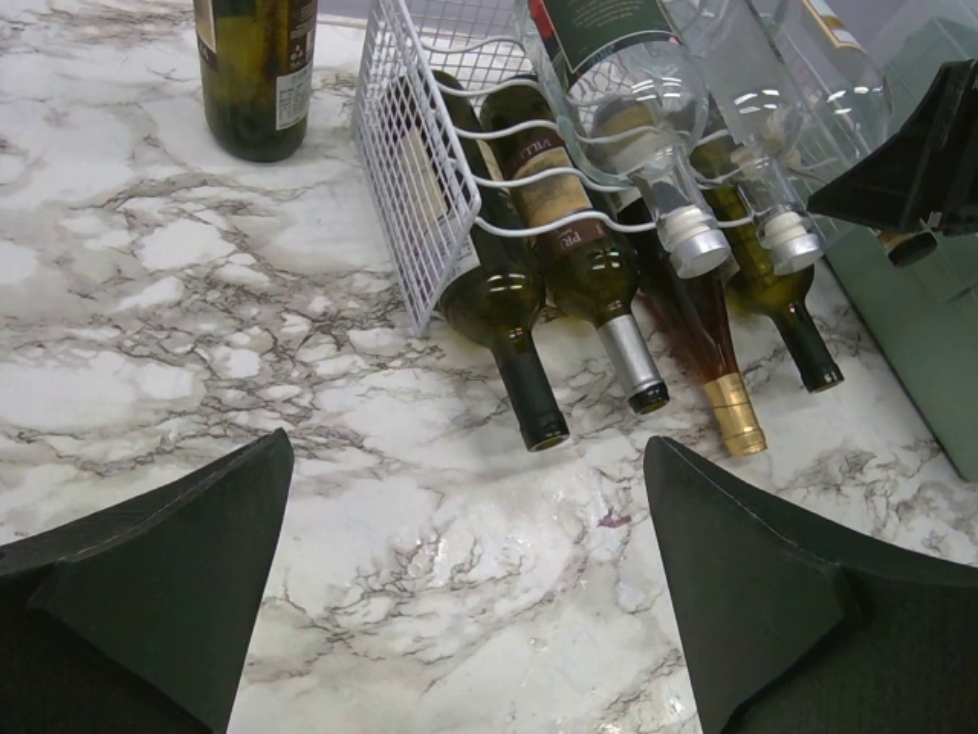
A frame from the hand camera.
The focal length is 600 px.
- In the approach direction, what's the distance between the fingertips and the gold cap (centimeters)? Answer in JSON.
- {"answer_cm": 18}
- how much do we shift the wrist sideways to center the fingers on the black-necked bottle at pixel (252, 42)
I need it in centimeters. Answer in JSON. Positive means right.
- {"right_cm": -14}
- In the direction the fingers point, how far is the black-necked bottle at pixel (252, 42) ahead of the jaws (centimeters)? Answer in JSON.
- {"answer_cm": 32}
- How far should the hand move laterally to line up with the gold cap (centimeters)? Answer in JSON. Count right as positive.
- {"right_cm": 20}
